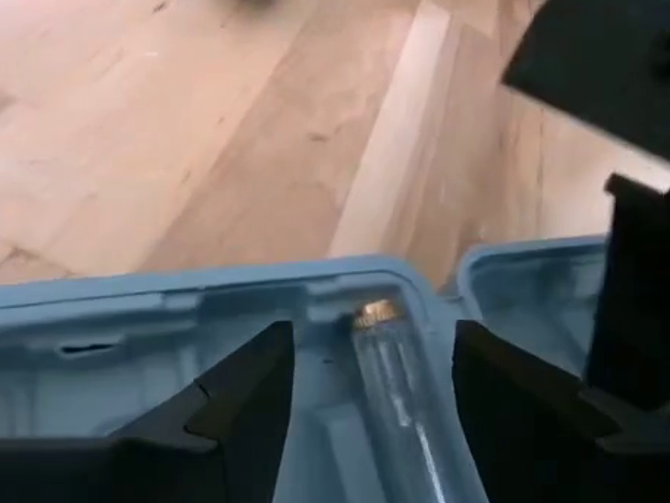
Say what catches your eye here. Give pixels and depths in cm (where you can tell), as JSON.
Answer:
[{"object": "case", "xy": [74, 343], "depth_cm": 10.1}, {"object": "clear-handled screwdriver", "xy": [392, 383]}]

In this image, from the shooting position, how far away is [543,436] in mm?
68

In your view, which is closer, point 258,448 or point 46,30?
point 258,448

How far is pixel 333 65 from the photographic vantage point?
194 mm

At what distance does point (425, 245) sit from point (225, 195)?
71 millimetres

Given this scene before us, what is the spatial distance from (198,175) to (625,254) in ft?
0.402

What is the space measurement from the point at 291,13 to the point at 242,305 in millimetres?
139

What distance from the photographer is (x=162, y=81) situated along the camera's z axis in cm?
15.5

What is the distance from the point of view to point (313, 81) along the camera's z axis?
184 mm

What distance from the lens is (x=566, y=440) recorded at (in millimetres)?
63

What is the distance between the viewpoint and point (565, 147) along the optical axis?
9.23 inches

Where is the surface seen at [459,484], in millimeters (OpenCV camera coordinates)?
(29, 54, 110)

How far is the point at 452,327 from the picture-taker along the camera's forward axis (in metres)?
0.128

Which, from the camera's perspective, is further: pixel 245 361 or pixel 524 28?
pixel 524 28

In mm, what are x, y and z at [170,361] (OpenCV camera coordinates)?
(-39, 26, 112)

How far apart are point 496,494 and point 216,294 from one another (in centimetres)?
7.1

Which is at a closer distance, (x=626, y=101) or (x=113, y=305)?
(x=626, y=101)

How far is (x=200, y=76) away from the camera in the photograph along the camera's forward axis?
16.2cm
